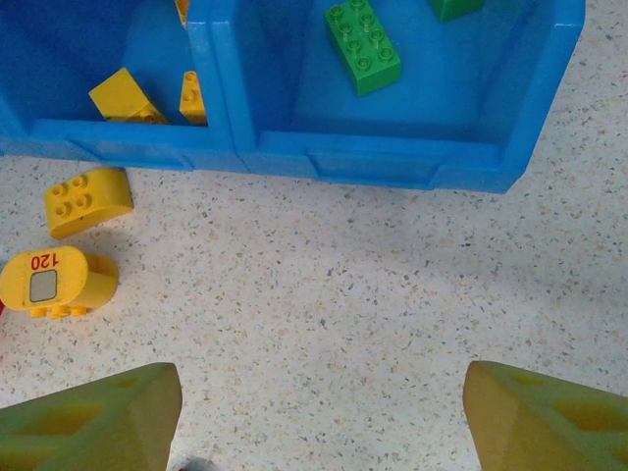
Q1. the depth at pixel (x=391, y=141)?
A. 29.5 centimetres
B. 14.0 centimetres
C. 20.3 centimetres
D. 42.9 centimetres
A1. C

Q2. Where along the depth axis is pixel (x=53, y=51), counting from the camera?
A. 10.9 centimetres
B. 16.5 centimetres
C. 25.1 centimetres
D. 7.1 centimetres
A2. C

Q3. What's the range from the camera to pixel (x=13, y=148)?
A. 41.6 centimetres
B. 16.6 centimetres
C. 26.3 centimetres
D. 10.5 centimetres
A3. C

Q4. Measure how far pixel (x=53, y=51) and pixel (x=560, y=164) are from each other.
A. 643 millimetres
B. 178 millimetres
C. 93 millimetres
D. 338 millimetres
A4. D

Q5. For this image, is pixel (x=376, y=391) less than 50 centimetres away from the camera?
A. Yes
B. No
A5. A

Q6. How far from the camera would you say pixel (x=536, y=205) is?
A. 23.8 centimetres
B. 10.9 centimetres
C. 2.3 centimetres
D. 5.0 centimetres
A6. A

